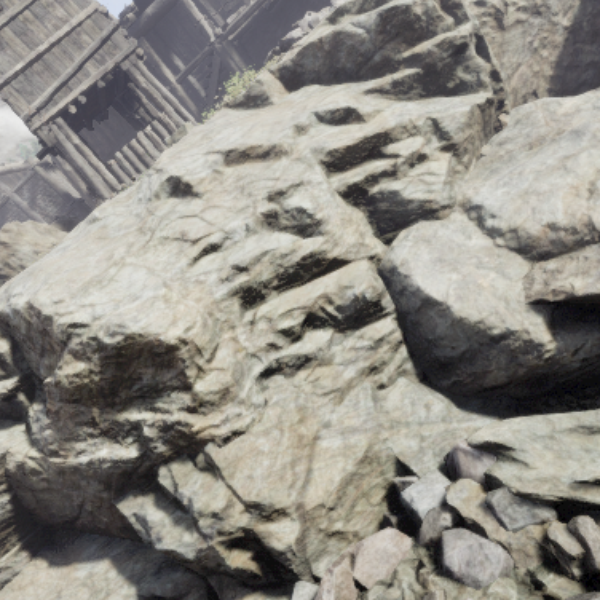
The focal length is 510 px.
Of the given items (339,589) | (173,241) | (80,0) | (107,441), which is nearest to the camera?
(339,589)

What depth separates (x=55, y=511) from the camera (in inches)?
342

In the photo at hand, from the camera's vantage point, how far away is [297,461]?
6.76 metres

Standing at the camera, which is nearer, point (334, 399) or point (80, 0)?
point (334, 399)

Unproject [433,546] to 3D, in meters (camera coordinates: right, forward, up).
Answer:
(1.64, 5.99, -3.05)

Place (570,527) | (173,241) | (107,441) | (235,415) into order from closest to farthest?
(570,527)
(235,415)
(107,441)
(173,241)

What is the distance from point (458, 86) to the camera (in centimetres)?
1107

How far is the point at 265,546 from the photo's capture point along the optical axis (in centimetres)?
635

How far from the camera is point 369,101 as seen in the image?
10717 mm

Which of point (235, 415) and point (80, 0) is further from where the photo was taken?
point (80, 0)

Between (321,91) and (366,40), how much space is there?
133cm

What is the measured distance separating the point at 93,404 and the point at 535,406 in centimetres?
652

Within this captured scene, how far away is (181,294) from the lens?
758cm

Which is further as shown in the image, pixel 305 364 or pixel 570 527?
pixel 305 364

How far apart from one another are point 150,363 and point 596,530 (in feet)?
18.6

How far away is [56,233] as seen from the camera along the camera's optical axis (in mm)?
14841

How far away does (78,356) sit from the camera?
279 inches

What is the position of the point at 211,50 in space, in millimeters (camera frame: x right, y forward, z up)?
(-3386, 20627, 9385)

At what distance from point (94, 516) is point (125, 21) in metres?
18.9

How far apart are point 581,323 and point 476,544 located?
351 centimetres

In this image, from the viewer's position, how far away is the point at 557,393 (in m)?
7.44

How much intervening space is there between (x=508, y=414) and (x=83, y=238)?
743cm

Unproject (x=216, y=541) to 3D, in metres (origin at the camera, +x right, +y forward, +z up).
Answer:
(-1.10, 6.42, -3.20)
